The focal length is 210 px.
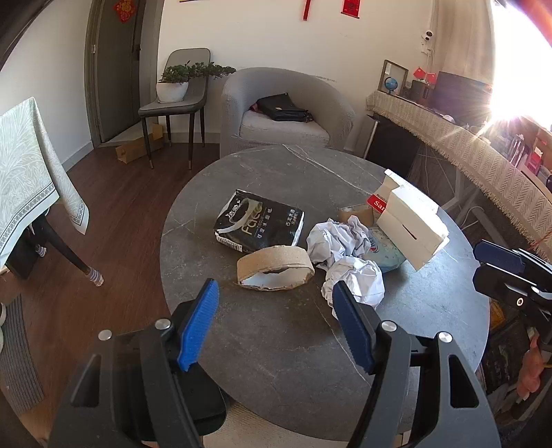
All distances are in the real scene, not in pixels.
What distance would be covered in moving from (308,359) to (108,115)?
101.54 inches

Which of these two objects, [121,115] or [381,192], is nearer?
[381,192]

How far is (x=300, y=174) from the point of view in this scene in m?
0.32

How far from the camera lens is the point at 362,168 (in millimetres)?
392

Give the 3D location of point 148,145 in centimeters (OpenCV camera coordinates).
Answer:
(-83.3, -54.9, 114.5)

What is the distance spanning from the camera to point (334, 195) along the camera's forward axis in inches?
11.57

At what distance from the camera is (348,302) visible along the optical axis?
0.09 metres

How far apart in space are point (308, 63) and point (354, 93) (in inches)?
17.09

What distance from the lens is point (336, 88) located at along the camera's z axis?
1313 millimetres

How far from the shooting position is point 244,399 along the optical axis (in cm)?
10.5

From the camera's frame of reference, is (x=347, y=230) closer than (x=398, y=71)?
Yes

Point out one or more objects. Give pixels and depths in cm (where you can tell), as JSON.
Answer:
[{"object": "black tissue pack", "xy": [260, 224], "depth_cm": 18.9}, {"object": "grey armchair", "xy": [282, 131], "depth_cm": 99.2}, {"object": "round grey marble tabletop", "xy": [276, 362], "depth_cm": 12.8}, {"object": "flattened cardboard tape ring", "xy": [274, 267]}, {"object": "torn white carton", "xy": [412, 224], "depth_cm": 17.5}]

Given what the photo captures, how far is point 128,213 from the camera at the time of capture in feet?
2.99

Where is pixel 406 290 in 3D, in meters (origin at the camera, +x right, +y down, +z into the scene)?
(0.140, 0.066, 0.186)

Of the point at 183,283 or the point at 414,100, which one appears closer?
the point at 183,283

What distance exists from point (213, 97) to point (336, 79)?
0.94 m

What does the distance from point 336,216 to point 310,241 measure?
0.09 m

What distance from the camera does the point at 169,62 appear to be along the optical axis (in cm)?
104.3
